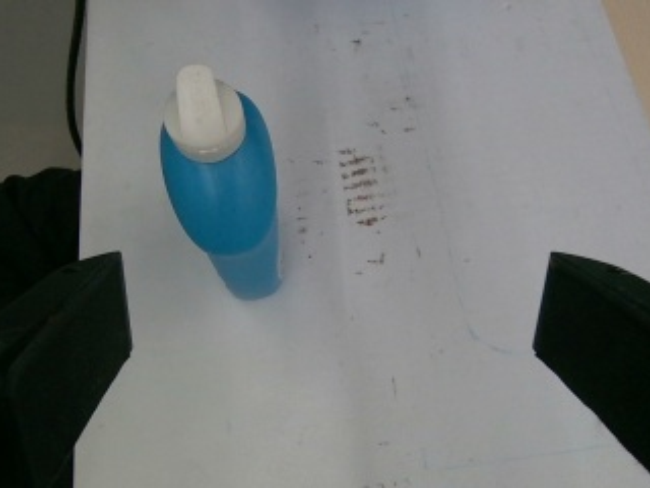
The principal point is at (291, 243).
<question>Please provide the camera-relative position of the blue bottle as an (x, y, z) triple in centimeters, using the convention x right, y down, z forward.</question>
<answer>(-3.1, -4.0, 17.9)</answer>
